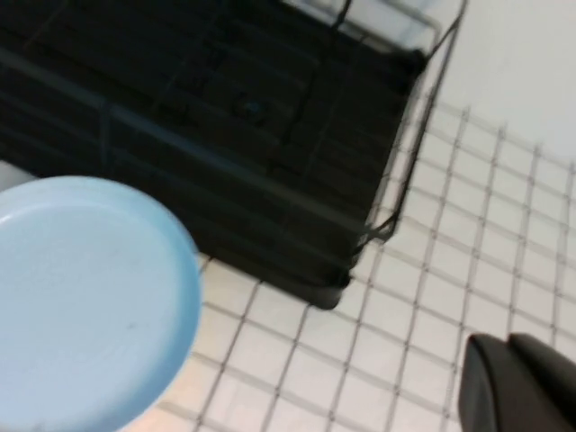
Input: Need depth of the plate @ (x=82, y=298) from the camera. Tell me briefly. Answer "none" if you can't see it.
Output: Roughly 41.2 centimeters from the viewpoint.
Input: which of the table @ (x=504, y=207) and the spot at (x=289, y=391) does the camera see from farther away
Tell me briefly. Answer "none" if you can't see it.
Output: My answer is the table @ (x=504, y=207).
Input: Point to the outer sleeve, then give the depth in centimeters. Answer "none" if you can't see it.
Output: none
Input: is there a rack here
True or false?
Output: true
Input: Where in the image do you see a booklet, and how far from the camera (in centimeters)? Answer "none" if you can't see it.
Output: none
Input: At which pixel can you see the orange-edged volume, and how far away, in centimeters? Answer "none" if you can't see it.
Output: none
